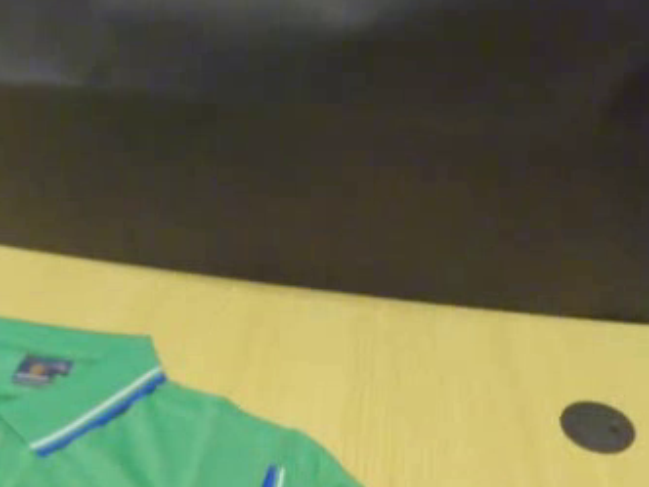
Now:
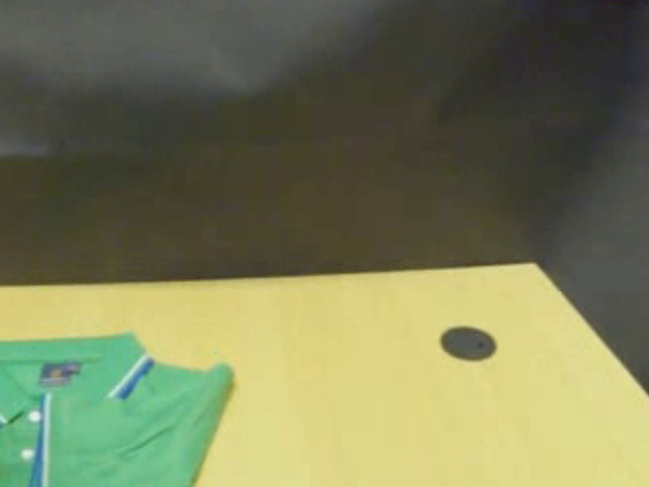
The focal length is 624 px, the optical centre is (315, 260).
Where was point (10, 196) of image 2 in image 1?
[40, 142]
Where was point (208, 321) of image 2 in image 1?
[258, 337]
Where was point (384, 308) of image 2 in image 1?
[492, 355]
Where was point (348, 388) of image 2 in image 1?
[413, 468]
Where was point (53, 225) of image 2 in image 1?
[88, 186]
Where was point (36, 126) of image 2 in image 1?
[77, 55]
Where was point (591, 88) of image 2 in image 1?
out of view
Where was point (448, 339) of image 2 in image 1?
[571, 411]
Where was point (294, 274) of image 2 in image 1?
[383, 295]
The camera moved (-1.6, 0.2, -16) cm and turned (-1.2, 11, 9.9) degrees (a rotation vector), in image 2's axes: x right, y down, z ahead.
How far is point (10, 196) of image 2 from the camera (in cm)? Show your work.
Same point in image 1: (40, 142)
Lens distortion: too large to triangulate
Depth ≈ 56.0 cm
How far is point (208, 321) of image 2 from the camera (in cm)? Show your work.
Same point in image 1: (258, 337)
Lens distortion: too large to triangulate
Depth ≈ 59.9 cm
